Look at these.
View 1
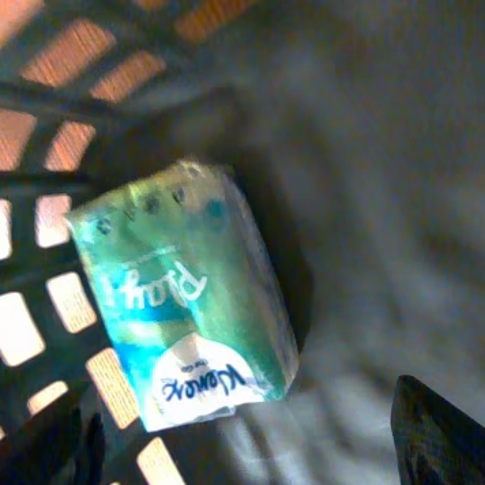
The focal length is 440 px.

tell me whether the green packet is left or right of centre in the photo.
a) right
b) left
b
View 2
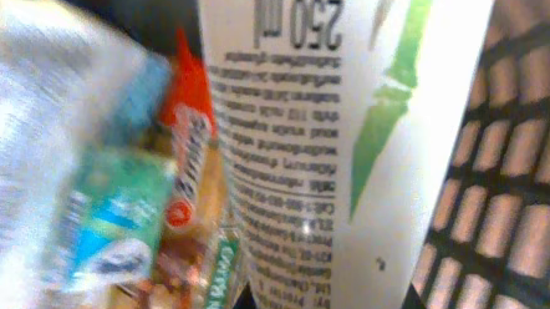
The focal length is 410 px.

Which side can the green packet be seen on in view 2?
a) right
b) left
b
